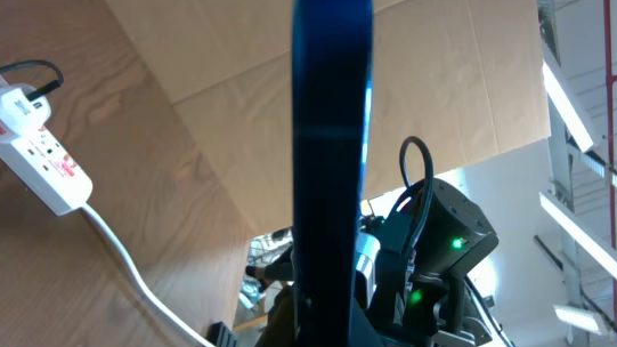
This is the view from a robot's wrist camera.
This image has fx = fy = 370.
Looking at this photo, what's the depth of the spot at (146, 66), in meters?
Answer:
Depth: 0.816 meters.
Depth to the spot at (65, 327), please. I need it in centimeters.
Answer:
I'd estimate 41.4 centimeters.
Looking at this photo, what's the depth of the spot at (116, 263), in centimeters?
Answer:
Its depth is about 52.2 centimeters.
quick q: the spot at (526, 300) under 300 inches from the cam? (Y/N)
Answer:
Y
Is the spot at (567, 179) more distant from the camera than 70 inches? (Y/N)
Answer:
Y
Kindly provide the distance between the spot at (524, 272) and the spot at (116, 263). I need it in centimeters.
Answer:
Best guess: 442.7 centimeters.
